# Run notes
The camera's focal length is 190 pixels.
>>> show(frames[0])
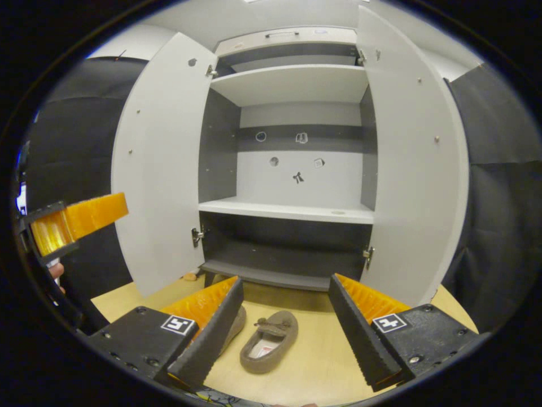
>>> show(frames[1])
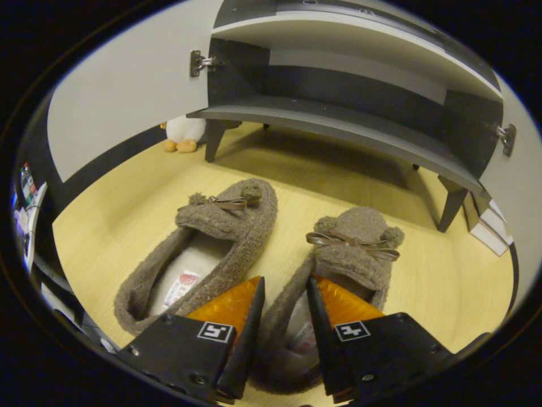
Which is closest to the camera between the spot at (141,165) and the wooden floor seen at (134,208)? the wooden floor seen at (134,208)
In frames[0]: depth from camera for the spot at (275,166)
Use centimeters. 69.2 cm
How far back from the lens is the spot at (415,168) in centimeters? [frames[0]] 17.8 cm
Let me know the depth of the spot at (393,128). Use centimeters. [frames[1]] 23.1 cm
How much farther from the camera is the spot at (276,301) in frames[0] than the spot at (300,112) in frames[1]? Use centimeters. 24.6 cm
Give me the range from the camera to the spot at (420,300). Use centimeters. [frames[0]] 12.2 cm
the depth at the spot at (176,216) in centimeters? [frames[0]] 40.2 cm
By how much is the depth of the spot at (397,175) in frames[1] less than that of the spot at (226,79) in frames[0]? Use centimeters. 7.5 cm
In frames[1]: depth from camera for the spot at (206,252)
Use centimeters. 14.8 cm
